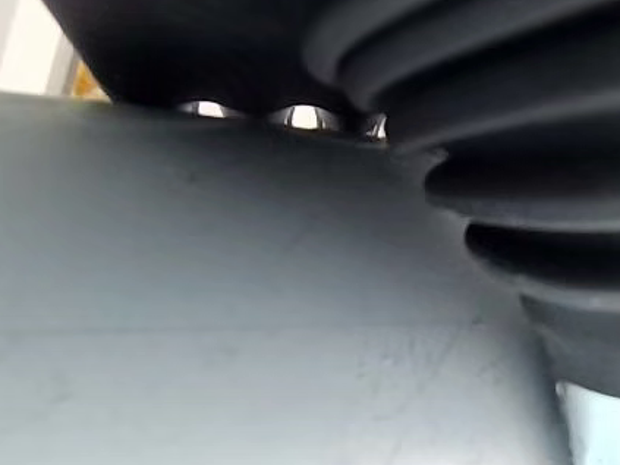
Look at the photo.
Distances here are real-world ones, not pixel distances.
direct distance the spot at pixel 22,118–the spot at pixel 167,319 ... 4 cm
depth at the spot at pixel 469,270 ... 8 cm
depth to the spot at pixel 113,335 ... 7 cm
